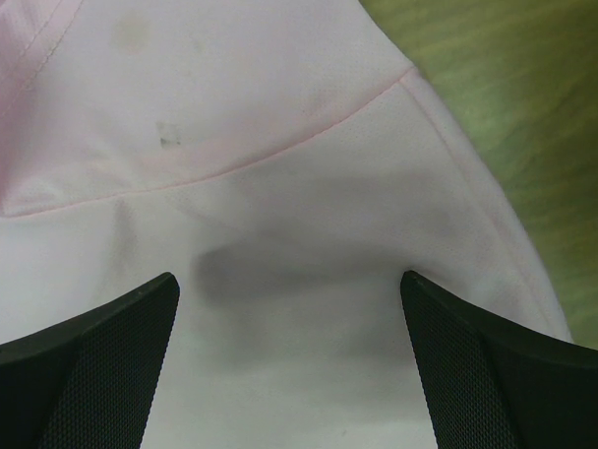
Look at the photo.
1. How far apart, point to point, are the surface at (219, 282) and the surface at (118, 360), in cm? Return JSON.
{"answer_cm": 6.4}
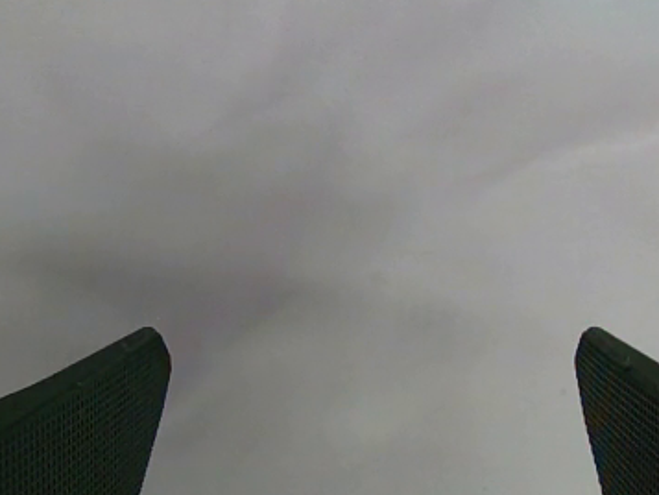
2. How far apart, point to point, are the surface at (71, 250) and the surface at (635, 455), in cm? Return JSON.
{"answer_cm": 14.1}
